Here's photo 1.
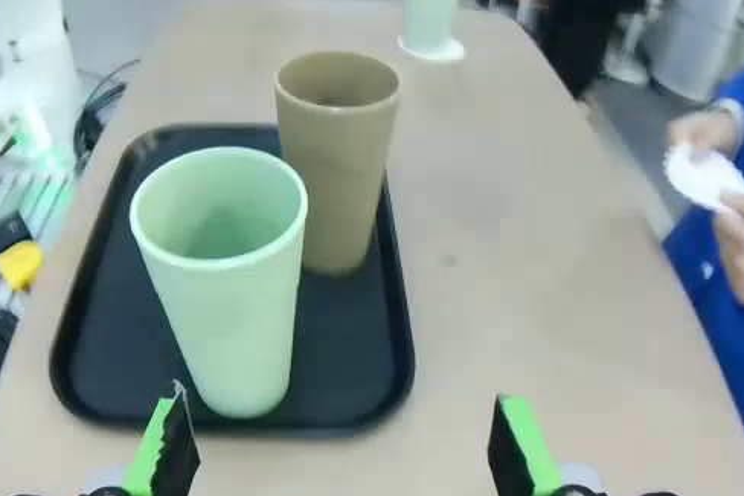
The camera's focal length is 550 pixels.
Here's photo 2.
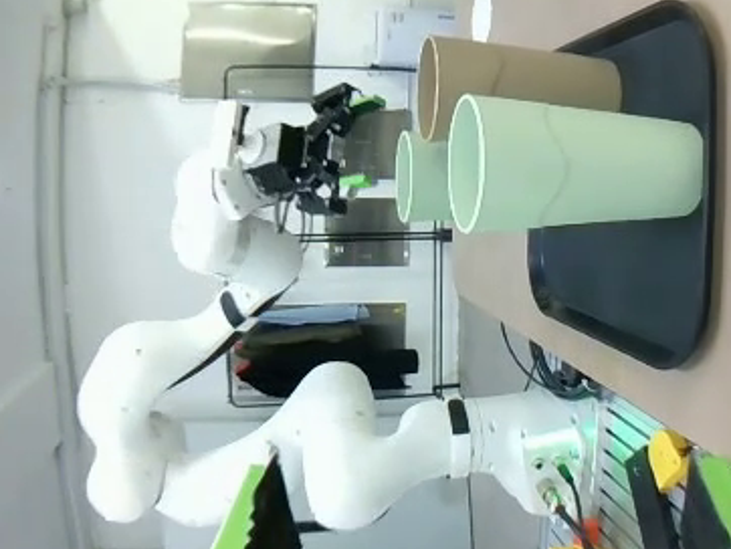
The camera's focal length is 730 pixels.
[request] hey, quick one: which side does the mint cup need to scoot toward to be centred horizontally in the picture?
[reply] left
